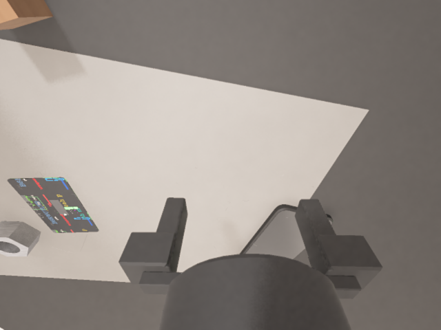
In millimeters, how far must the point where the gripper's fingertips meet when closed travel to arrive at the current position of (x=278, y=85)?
89

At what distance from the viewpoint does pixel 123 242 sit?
25.6cm

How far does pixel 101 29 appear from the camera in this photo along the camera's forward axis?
12.0 centimetres

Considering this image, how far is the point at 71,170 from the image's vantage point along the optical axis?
0.183m

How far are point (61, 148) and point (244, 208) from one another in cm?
17.9

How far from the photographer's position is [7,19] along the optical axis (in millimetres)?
95

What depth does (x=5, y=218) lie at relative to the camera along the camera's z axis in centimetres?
22.3

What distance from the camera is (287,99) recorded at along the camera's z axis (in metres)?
0.147

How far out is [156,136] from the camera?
163mm

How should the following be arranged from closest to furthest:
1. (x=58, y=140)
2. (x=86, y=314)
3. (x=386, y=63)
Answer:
(x=386, y=63) → (x=58, y=140) → (x=86, y=314)

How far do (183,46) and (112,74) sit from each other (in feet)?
0.169

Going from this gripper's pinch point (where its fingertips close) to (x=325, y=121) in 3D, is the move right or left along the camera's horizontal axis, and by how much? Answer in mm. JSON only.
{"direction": "right", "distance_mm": 70}

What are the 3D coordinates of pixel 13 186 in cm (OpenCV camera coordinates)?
(-19.7, 2.0, 19.2)

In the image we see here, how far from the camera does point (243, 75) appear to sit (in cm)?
13.7

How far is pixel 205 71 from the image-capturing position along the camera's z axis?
0.444 ft

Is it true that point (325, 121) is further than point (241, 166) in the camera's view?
No

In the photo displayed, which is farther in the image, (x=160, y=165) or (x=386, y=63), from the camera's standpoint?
(x=160, y=165)

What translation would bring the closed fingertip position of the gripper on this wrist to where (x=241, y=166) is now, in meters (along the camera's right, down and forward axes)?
(0.006, -0.025, 0.059)

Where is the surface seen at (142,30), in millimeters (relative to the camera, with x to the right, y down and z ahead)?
(-47, -81, 120)

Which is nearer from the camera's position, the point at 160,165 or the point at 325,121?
the point at 325,121

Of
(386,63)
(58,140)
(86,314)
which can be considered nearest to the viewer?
(386,63)

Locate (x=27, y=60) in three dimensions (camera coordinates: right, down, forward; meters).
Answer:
(-0.123, -0.067, 0.128)

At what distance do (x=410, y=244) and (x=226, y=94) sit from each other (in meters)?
0.328

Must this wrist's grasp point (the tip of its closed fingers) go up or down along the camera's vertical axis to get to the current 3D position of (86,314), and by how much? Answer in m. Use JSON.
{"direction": "down", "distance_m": 0.283}

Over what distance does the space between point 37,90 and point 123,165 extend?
0.256ft

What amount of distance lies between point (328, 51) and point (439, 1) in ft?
0.200

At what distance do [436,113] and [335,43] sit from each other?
4.22 inches
